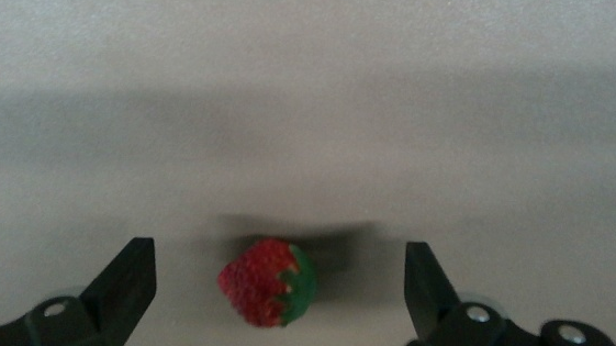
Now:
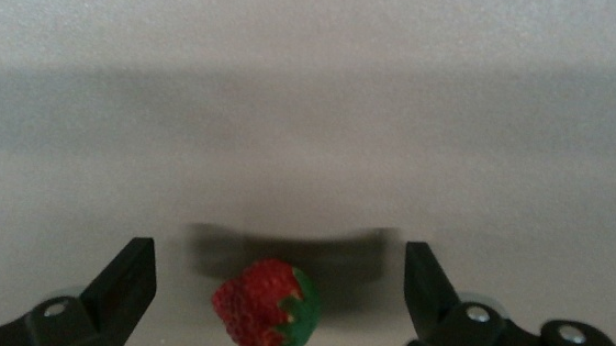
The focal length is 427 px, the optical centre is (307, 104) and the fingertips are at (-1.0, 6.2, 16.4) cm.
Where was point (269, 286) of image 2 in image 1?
[268, 261]
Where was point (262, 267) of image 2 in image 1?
[262, 246]
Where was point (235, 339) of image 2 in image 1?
[239, 311]
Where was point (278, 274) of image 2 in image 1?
[276, 251]
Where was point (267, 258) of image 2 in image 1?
[266, 239]
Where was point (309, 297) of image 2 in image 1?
[305, 269]
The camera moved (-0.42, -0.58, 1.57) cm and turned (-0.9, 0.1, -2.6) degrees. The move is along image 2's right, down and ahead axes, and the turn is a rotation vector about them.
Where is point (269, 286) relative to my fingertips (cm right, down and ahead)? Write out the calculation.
In image 1: (268, 261)
Lens distortion: small
With the camera's turn undone = (268, 261) rotated by (0.9, -0.1, 2.6) degrees = (261, 252)
Parallax in y = 252 - 286 = -34 px
Pixels from centre = 252 - 104 = 148 px
Depth = (focal length * move down - pixels from centre * move ahead) / parallax = (427 * (-0.58) - 148 * 1.57) / (-34) = (-247.66 - 232.36) / (-34) = -480.02 / (-34) = 14.1 cm
Right of the camera = (x - centre x) * depth / focal length = (269 - 307) * 14.1 / 427 = -1.3 cm
Down from the camera = (y - centre y) * depth / focal length = (286 - 104) * 14.1 / 427 = 6.0 cm
Offset = (right, down, depth) - fingertips = (-1.3, 6.0, 14.1) - (-1.0, 6.2, 16.4) = (-0.3, -0.2, -2.3) cm
Between the fingers? yes
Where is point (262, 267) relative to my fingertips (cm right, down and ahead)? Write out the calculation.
In image 1: (262, 246)
Lens distortion: small
With the camera's turn undone = (262, 246) rotated by (0.9, -0.1, 2.6) degrees = (255, 236)
Parallax in y = 236 - 267 = -31 px
Pixels from centre = 236 - 104 = 132 px
Depth = (focal length * move down - pixels from centre * move ahead) / parallax = (427 * (-0.58) - 132 * 1.57) / (-31) = (-247.66 - 207.24) / (-31) = -454.9 / (-31) = 14.7 cm
Right of the camera = (x - centre x) * depth / focal length = (262 - 307) * 14.7 / 427 = -1.5 cm
Down from the camera = (y - centre y) * depth / focal length = (267 - 104) * 14.7 / 427 = 5.6 cm
Offset = (right, down, depth) - fingertips = (-1.5, 5.6, 14.7) - (-1.0, 6.2, 16.4) = (-0.5, -0.6, -1.7) cm
Between the fingers? yes
